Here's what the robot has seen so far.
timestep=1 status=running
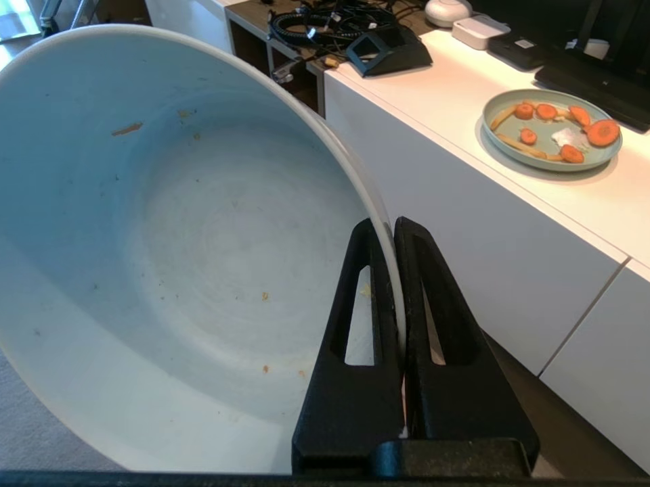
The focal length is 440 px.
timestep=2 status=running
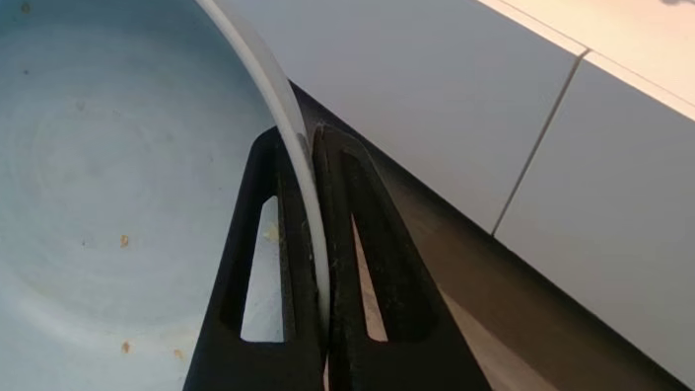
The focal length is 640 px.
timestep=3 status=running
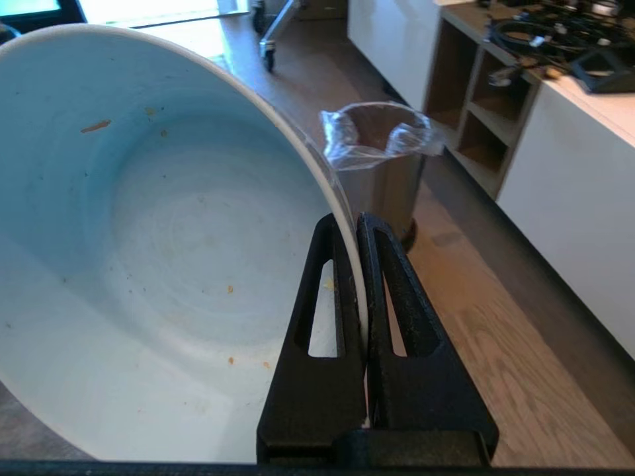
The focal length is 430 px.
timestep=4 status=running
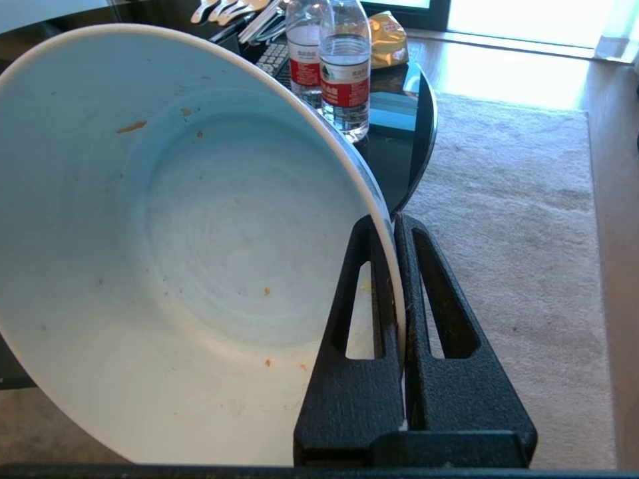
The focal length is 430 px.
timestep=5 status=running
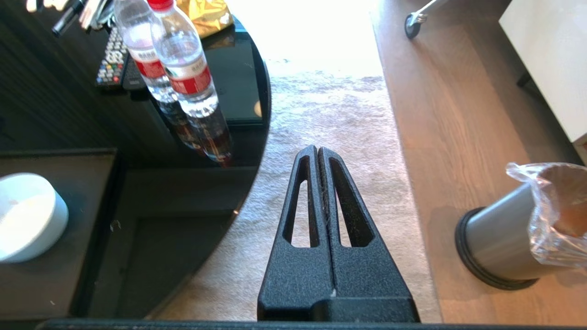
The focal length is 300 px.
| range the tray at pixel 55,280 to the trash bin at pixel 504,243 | 89 cm |
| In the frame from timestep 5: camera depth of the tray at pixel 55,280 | 38 cm |
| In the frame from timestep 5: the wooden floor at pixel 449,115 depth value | 107 cm |
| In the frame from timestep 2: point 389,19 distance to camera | 81 cm |
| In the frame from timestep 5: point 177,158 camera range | 48 cm |
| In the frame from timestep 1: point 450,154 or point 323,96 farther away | Point 323,96 |
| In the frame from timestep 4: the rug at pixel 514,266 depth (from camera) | 96 cm |
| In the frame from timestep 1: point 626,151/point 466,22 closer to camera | Point 626,151 |
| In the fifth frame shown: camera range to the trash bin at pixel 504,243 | 73 cm |
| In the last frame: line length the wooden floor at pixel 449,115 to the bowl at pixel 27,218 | 117 cm |
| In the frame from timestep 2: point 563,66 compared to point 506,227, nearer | Point 563,66 |
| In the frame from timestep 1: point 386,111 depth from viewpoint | 69 cm |
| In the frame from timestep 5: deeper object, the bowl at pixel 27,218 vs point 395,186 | Point 395,186 |
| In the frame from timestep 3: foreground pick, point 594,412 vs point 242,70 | Point 594,412 |
